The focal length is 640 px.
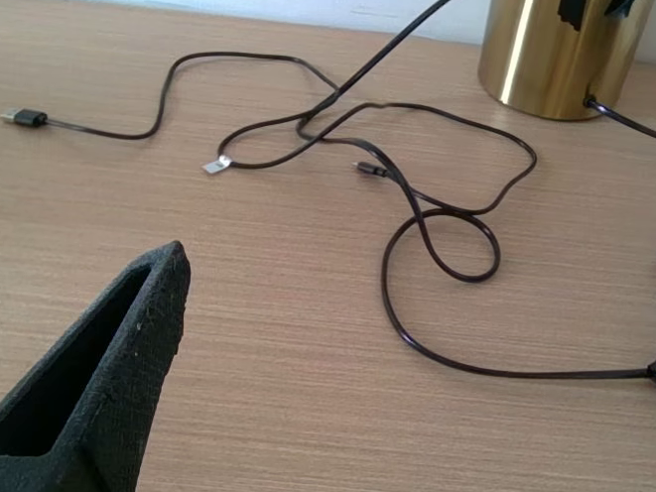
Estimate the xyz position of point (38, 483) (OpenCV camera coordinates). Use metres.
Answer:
(-0.031, 0.026, 0.071)

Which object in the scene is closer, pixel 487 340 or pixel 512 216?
pixel 487 340

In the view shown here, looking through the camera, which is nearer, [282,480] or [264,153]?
[282,480]

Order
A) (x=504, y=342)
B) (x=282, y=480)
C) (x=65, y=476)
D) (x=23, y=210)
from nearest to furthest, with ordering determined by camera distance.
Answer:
(x=65, y=476), (x=282, y=480), (x=504, y=342), (x=23, y=210)

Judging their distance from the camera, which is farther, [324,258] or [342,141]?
[342,141]

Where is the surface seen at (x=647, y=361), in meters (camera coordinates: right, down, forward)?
(0.177, 0.064, 0.335)

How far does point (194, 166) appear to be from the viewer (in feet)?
1.44

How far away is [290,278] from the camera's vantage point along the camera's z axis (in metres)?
0.37

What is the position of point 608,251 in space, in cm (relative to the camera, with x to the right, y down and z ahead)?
(18.0, 0.3, 39.4)

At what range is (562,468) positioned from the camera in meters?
0.29

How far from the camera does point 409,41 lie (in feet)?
1.86

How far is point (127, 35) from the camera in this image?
21.82 inches

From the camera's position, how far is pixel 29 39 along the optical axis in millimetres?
541

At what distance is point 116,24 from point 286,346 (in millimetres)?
364

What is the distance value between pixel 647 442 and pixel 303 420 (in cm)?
17.1

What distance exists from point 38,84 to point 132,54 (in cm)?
7.6

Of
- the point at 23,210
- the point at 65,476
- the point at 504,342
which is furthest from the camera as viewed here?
the point at 23,210

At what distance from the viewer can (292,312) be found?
35.2cm

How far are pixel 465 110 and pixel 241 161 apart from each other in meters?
0.18

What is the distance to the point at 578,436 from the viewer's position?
0.989 feet

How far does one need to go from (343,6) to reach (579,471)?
1.420 feet

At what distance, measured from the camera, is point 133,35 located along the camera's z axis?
1.811 feet

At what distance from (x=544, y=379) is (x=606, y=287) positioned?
0.09 m
